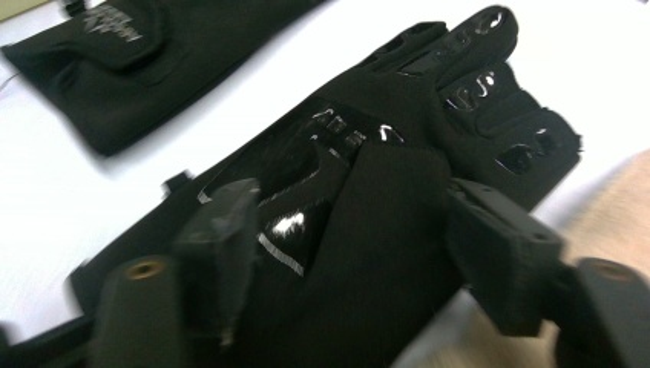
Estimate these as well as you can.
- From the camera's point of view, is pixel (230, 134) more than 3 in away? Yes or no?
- yes
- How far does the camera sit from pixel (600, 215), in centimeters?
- 12.4 cm
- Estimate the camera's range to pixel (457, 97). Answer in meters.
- 0.151 m
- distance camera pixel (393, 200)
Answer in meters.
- 0.117 m
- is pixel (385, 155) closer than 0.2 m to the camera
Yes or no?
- yes
